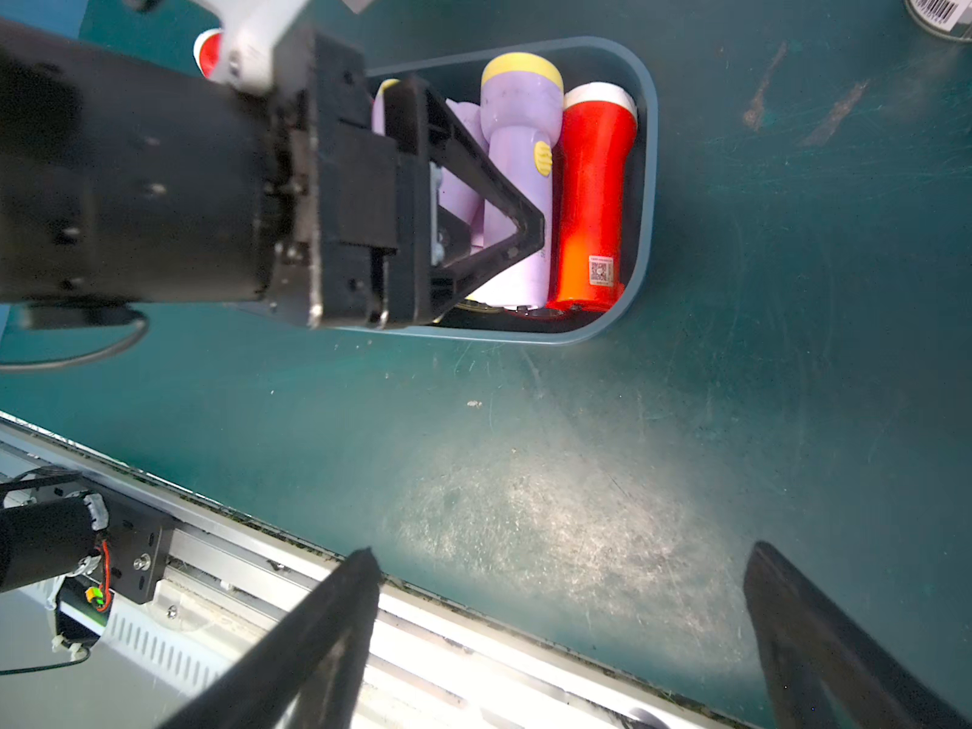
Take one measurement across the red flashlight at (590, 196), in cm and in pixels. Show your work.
Physical size ≈ 3.5 cm
Endpoints: (561, 194), (622, 199)
Size in pixels = sqrt((622 - 561)^2 + (199 - 194)^2) = 61 px
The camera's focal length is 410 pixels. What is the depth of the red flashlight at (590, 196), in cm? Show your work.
Distance = focal length * physical size / size in pixels = 410 * 3.5 / 61 = 23.5 cm
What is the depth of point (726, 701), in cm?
23.3
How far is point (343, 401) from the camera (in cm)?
32.8
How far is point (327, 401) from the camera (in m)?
0.332
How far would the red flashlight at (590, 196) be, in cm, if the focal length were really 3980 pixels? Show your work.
Distance = focal length * physical size / size in pixels = 3980 * 3.5 / 61 = 228.4 cm
